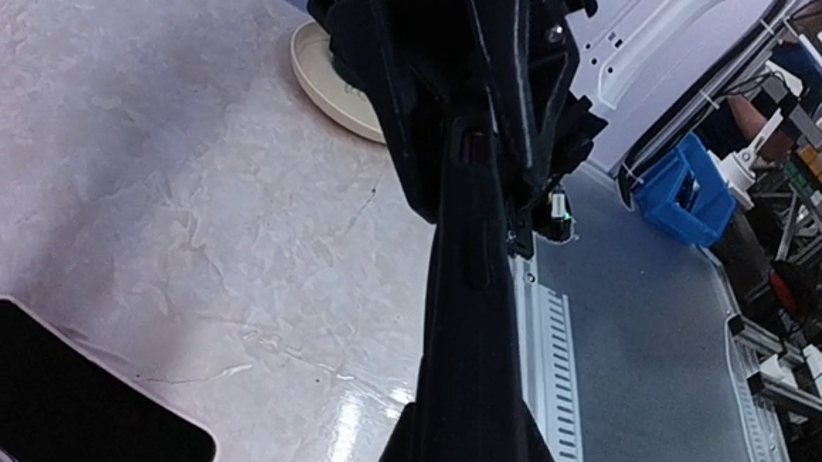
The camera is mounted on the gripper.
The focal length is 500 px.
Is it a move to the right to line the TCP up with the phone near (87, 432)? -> no
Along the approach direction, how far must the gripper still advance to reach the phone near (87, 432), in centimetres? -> About 3.9 centimetres along the axis.
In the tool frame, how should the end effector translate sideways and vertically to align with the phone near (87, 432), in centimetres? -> Shift 18.0 centimetres to the left and 10.3 centimetres down.
